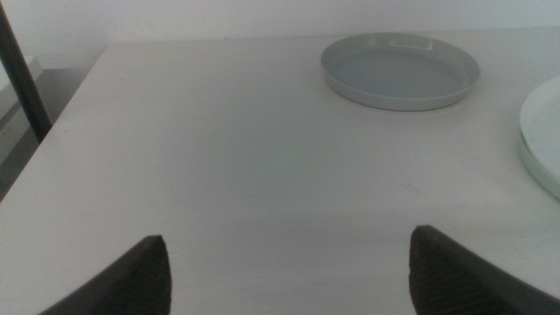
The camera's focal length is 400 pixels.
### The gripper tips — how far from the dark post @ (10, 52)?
about 0.366 m

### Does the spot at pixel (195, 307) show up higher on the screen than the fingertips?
no

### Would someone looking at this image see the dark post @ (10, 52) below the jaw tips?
no

